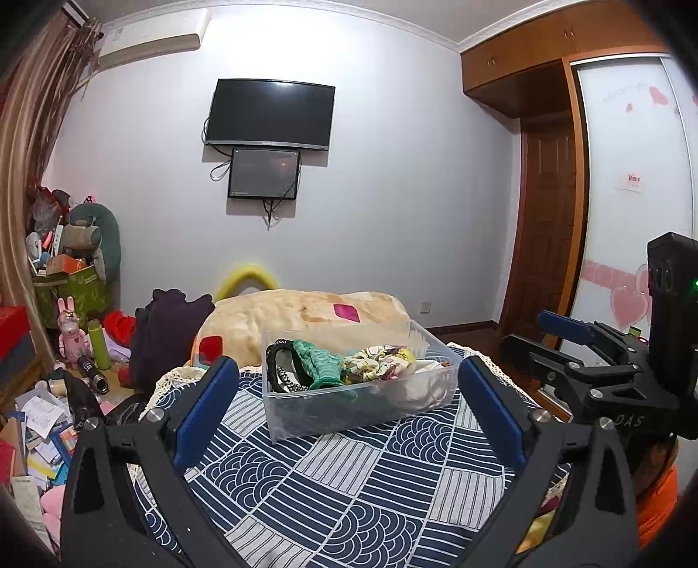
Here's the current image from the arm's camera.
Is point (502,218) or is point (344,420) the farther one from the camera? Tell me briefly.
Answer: Point (502,218) lies farther out.
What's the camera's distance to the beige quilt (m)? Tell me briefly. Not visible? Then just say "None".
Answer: Roughly 0.814 meters.
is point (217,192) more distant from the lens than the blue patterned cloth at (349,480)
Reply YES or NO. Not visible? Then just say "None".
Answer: YES
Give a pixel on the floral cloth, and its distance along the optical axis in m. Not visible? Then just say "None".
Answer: (374,360), 0.308 meters
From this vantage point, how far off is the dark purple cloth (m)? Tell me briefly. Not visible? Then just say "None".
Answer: Maybe 0.627 meters.
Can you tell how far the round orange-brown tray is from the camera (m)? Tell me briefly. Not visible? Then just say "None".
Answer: None
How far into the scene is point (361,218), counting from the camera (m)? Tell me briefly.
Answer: Close to 1.678 meters.
